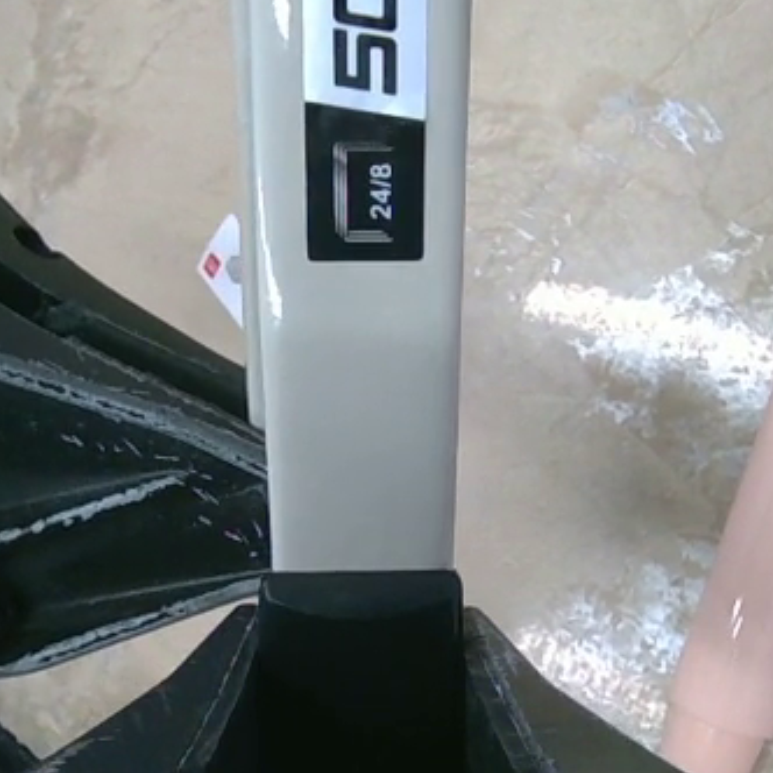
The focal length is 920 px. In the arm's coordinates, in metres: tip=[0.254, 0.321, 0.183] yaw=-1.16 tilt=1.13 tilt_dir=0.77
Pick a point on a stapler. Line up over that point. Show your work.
Stapler: at (366, 364)
Spot straight below the gripper: (692, 633)
Error right in the picture ≈ 0.028 m (measured parallel to the ground, though from here the point appears left of the landing spot)
Error up in the picture ≈ 0.030 m
Picture right, in the arm's axes = (cos(yaw), sin(yaw)) = (cos(-1.16), sin(-1.16)) = (0.399, -0.917)
Picture up, in the arm's axes = (-sin(yaw), cos(yaw)) = (0.917, 0.399)
Move = error right · picture right + error up · picture up = 0.028 · (0.399, -0.917) + 0.030 · (0.917, 0.399) = (0.039, -0.014) m
Goal = tip + move = (0.254, 0.321) + (0.039, -0.014) = (0.293, 0.307) m
Length of the move = √(0.039² + (-0.014)²) = 0.041 m
Lined up already (within 0.02 m)? 0.041 ≥ 0.02, so no
